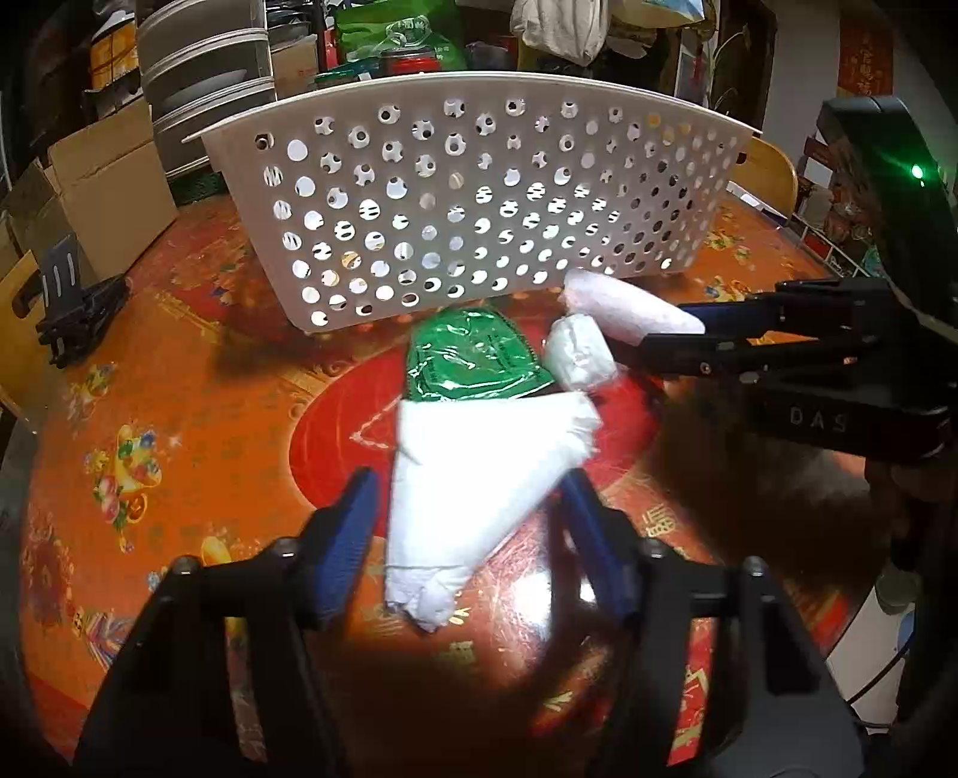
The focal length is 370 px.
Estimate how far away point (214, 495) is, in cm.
12.9
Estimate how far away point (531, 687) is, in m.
0.09
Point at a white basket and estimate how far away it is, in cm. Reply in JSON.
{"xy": [407, 193], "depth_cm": 13.1}
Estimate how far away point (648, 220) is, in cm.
17.2
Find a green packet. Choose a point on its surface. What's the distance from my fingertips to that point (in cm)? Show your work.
Where the fingertips would meet: pixel (469, 475), depth ~ 13.1 cm
Green packet: pixel (464, 352), depth ~ 16.3 cm
Forward = object depth - fingertip depth = 16.3 - 13.1 = 3.2 cm
Right of the fingertips ~ -0.2 cm
Down from the fingertips ~ -4.7 cm
Distance = sqrt(forward**2 + right**2 + down**2) = sqrt(3.2**2 + (-0.2)**2 + (-4.7)**2) = 5.7 cm
